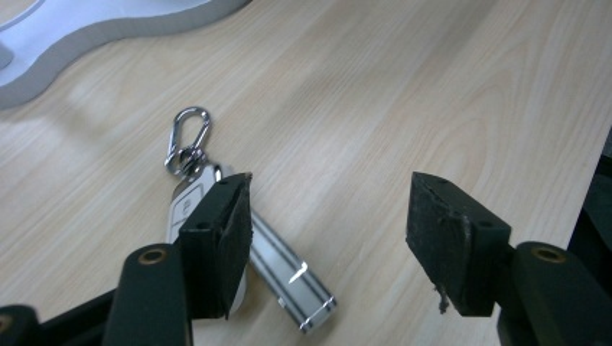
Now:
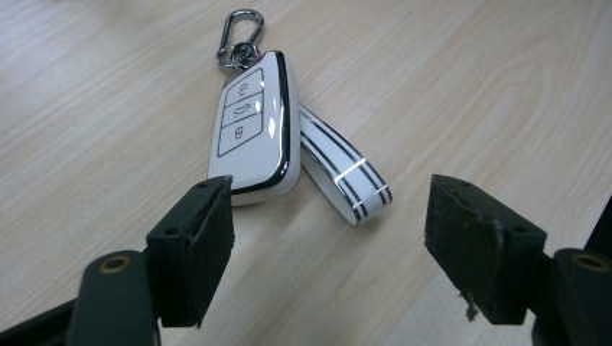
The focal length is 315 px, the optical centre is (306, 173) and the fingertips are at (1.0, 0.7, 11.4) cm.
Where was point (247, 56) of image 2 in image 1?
[194, 161]
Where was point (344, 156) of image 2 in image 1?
[287, 267]
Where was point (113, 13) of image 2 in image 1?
[68, 128]
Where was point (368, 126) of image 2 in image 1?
[318, 215]
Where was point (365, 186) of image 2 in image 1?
[311, 302]
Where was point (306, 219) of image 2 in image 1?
[263, 325]
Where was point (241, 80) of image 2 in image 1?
[186, 195]
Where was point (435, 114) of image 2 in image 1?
[383, 191]
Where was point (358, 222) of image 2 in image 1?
[307, 337]
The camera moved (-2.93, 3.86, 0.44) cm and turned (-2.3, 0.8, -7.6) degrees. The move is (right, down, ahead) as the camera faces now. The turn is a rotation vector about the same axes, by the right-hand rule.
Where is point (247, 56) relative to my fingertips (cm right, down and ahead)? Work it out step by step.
Same point in image 1: (194, 161)
Lens distortion: small
Without the rotation = (194, 161) rotated by (2.3, -0.8, 7.6) degrees = (192, 133)
Disparity in y = 133 - 56 = 77 px
Pixels from centre = 133 - 173 = -40 px
Depth = (focal length * move down - pixels from centre * move ahead) / disparity = (315 * 3.86 - (-40) * 0.44) / 77 = (1215.9 - (-17.6)) / 77 = 1233.5 / 77 = 16.0 cm
Right of the camera = (x - centre x) * depth / focal length = (247 - 306) * 16.0 / 315 = -3.0 cm
Down from the camera = (y - centre y) * depth / focal length = (56 - 173) * 16.0 / 315 = -5.9 cm
From the fingertips = (right, down, depth) - fingertips = (-3.0, -5.9, 16.0) - (1.0, 0.7, 11.4) = (-4.0, -6.6, 4.6) cm
Would the fingertips close on that exact spot? no
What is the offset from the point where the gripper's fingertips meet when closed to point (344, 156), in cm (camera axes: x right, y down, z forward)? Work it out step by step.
Same point in image 1: (287, 267)
Lens distortion: small
Without the rotation = (287, 267) rotated by (2.3, -0.8, 7.6) degrees = (272, 250)
Disparity in y = 250 - 156 = 94 px
Pixels from centre = 250 - 173 = 77 px
Depth = (focal length * move down - pixels from centre * move ahead) / disparity = (315 * 3.86 - 77 * 0.44) / 94 = (1215.9 - 33.88) / 94 = 1182.02 / 94 = 12.6 cm
Right of the camera = (x - centre x) * depth / focal length = (344 - 306) * 12.6 / 315 = 1.5 cm
Down from the camera = (y - centre y) * depth / focal length = (156 - 173) * 12.6 / 315 = -0.7 cm
From the fingertips = (right, down, depth) - fingertips = (1.5, -0.7, 12.6) - (1.0, 0.7, 11.4) = (0.5, -1.4, 1.2) cm
Would the fingertips close on that exact spot? no
